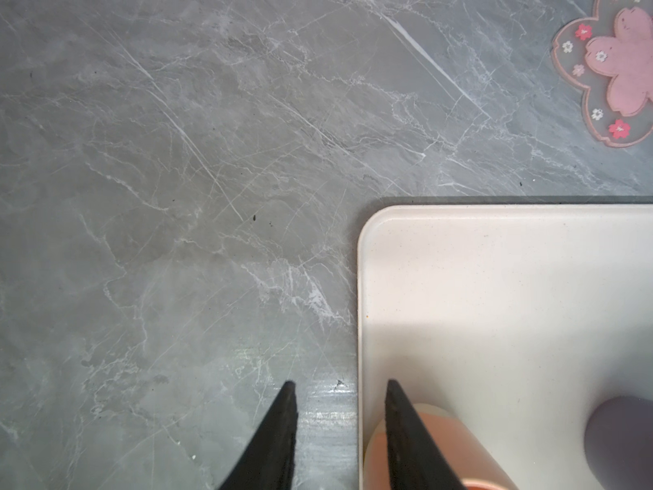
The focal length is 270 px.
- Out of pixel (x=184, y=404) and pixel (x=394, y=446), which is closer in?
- Pixel (x=394, y=446), by the look of it.
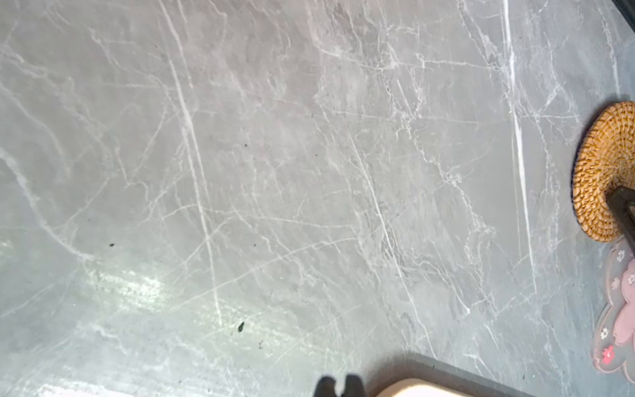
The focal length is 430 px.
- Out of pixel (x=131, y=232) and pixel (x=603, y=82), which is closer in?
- Pixel (x=131, y=232), by the look of it.
